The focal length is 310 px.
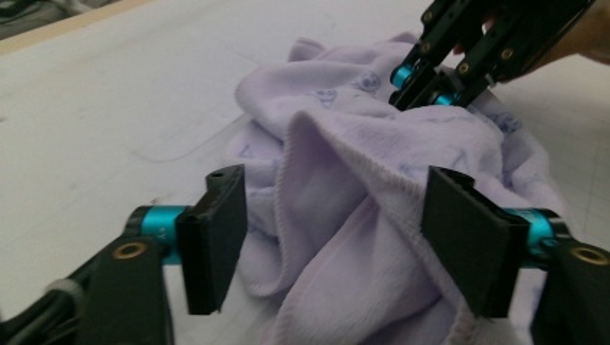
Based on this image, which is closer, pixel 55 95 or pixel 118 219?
pixel 118 219

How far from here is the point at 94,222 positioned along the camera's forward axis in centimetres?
18.9

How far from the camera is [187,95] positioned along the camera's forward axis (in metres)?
0.268

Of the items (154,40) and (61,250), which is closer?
(61,250)

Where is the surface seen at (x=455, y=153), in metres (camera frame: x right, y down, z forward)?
(0.062, -0.008, 0.129)

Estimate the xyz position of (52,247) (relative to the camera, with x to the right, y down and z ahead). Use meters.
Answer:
(-0.145, 0.043, 0.178)

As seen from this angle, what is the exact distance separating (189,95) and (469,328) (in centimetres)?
25.7

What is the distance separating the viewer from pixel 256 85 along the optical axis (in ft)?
0.663

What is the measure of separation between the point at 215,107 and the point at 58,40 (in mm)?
206

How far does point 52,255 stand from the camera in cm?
17.5

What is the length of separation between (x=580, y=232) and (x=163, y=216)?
240 mm

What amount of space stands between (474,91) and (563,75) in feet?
0.720

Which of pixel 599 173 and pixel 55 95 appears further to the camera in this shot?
pixel 55 95

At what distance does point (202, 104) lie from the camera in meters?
0.261

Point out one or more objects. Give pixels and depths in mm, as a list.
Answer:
- towel [346, 187]: 137 mm

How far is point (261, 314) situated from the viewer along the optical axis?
0.161 metres

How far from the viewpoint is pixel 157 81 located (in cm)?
28.0

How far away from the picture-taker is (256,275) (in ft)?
0.542
